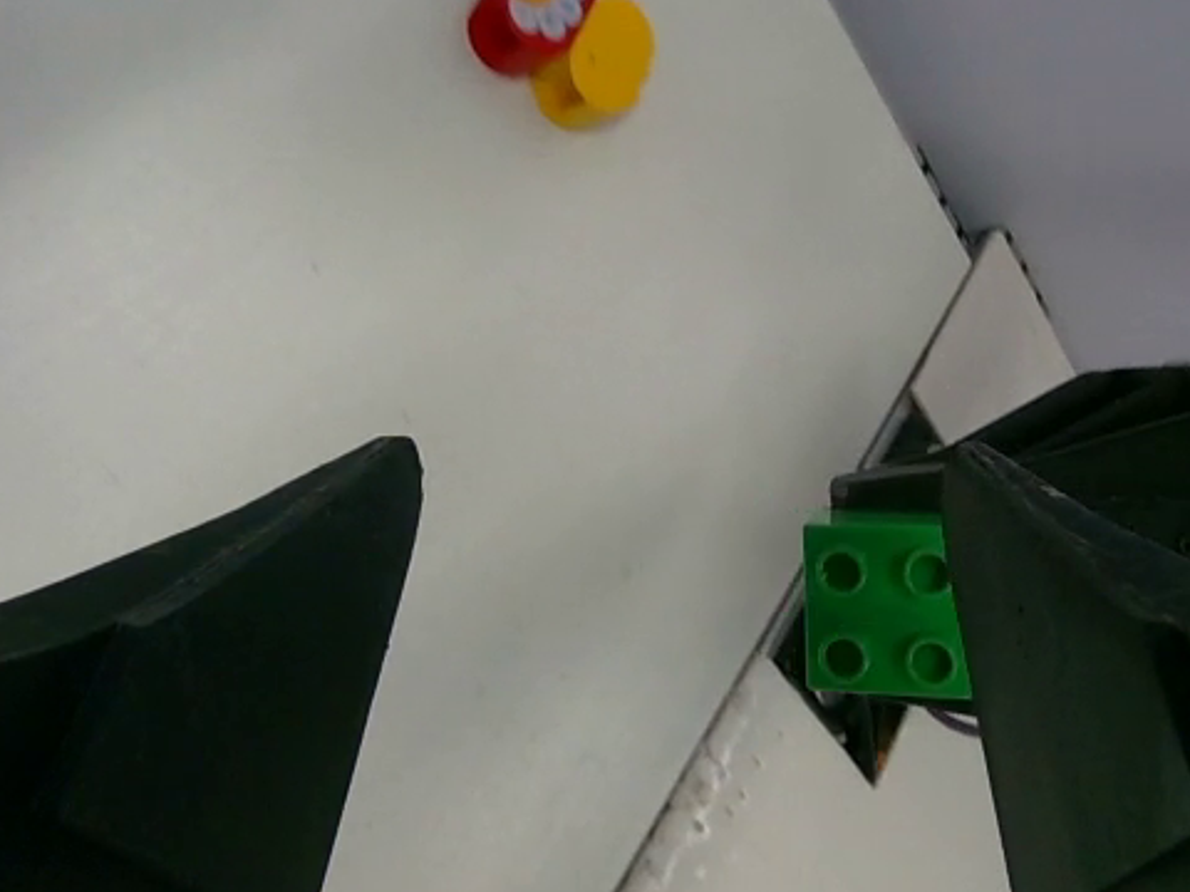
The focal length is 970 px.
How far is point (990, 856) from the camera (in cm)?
63.7
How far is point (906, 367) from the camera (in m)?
0.634
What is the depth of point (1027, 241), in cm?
75.0
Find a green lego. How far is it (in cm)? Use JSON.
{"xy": [881, 608], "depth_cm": 17.8}
